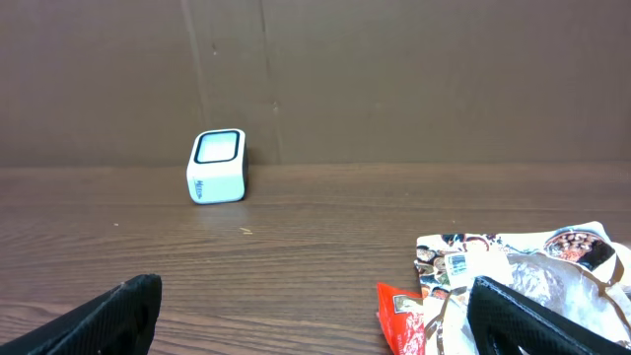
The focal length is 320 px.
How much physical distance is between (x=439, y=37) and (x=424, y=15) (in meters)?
0.044

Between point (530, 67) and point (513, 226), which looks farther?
point (530, 67)

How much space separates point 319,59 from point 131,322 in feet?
1.788

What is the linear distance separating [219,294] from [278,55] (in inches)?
16.29

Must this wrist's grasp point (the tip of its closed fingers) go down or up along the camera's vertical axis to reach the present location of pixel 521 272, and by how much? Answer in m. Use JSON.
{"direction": "down", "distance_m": 0.044}

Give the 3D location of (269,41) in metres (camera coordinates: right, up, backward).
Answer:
(-0.076, 0.238, -0.565)

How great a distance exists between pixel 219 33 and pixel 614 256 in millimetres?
607

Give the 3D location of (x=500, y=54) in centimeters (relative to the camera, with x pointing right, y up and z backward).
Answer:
(30.7, 19.8, -51.8)

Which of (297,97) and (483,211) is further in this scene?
(297,97)

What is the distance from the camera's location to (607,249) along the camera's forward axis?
0.249 m

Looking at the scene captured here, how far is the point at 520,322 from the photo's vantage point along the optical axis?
7.2 centimetres

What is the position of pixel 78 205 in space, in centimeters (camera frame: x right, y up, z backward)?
(-41.2, -5.2, -55.7)

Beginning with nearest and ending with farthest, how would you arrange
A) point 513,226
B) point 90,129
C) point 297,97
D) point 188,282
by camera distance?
point 188,282
point 513,226
point 297,97
point 90,129

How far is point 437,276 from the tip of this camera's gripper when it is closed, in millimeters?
222

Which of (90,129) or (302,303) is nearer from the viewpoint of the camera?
(302,303)

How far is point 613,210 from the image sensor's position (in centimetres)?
42.9

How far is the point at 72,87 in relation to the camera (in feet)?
2.183

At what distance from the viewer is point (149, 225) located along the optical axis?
483 mm

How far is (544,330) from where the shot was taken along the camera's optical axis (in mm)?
65

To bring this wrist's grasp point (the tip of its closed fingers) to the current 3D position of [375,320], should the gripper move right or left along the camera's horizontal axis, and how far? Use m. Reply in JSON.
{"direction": "right", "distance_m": 0.059}

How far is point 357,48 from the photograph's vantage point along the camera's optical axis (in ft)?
1.797

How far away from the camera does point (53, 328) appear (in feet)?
0.204

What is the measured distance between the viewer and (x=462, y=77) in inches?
21.31

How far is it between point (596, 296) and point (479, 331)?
216 millimetres

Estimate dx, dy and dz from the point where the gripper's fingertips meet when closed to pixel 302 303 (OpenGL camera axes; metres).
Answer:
(-0.010, -0.096, -0.233)

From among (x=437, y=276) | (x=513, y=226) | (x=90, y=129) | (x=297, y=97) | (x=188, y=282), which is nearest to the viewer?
(x=437, y=276)

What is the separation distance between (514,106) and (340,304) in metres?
0.465
